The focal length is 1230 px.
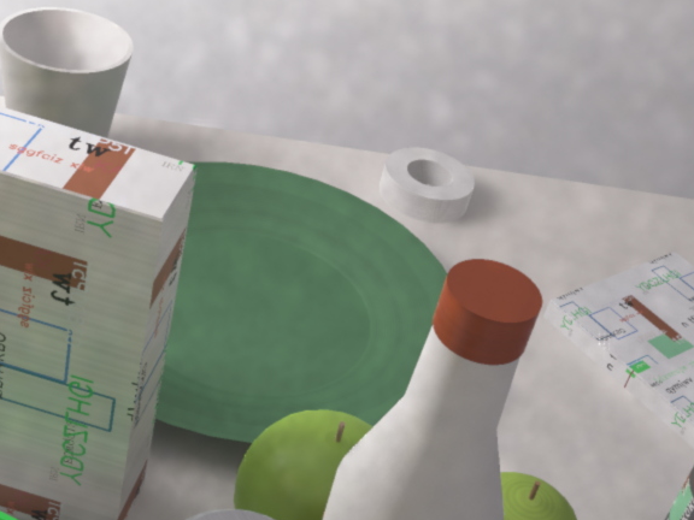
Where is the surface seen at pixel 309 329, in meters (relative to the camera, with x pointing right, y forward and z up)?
(-0.021, 0.691, -0.039)

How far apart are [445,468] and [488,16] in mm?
656

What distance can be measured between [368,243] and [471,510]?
1.206 feet

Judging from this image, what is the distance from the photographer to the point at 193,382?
0.64 meters

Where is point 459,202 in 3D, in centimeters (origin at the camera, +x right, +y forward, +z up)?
(7.4, 80.8, 3.8)

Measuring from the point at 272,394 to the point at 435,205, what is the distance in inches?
8.36

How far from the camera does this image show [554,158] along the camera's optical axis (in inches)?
42.25

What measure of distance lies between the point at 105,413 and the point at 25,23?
1.095 feet

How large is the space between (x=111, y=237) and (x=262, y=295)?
10.17 inches

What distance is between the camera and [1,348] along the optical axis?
495mm

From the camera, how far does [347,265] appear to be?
742 mm

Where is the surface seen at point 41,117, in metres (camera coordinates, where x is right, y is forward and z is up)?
(-0.178, 0.725, 0.083)

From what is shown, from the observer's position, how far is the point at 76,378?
0.50 metres

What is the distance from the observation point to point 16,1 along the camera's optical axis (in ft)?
3.13

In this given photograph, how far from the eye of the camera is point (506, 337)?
0.36 metres

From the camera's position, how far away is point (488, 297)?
0.36 m

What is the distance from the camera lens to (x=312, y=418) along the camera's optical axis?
0.54 metres
